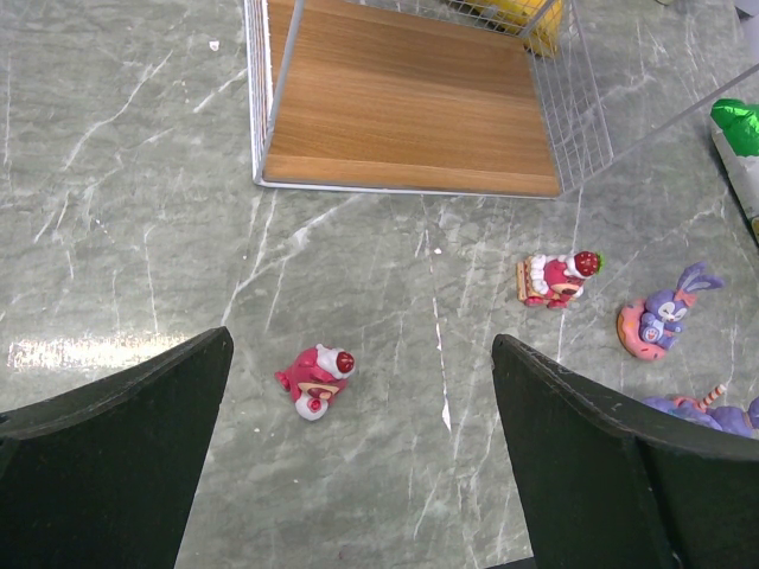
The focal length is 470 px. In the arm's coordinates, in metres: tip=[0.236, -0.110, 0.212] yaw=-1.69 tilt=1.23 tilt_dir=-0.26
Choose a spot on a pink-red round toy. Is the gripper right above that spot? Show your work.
Pink-red round toy: at (317, 376)
Where the gripper would land: (266, 396)
Gap right in the picture ≈ 0.023 m
Gap up in the picture ≈ 0.009 m
Picture right, in the arm's axes = (cos(yaw), sin(yaw)) = (cos(-1.69), sin(-1.69)) = (-0.119, -0.993)
Picture up, in the arm's axes = (-sin(yaw), cos(yaw)) = (0.993, -0.119)
Move = gap right · picture right + gap up · picture up = 0.023 · (-0.119, -0.993) + 0.009 · (0.993, -0.119) = (0.006, -0.024) m
Target = tip + move = (0.236, -0.110) + (0.006, -0.024) = (0.242, -0.134) m
Length of the move = √(0.006² + (-0.024)²) = 0.025 m
Lined up (within 0.02 m)? 0.025 ≥ 0.02, so no
